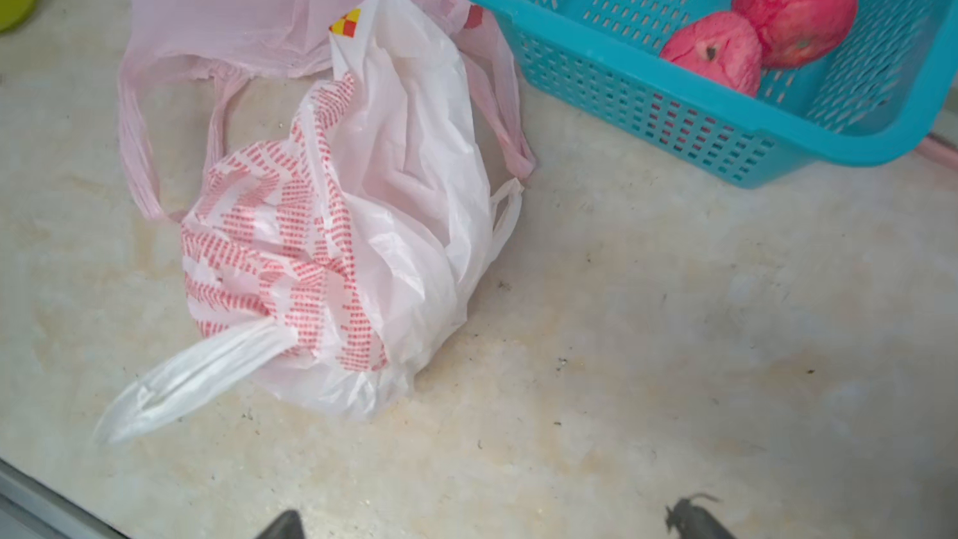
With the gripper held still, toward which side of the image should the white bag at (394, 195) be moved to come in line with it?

right

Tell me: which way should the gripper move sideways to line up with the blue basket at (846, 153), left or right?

right

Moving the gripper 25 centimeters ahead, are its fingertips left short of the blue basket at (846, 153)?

no

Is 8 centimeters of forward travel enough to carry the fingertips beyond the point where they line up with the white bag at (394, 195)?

no

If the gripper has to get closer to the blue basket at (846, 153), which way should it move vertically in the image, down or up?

up

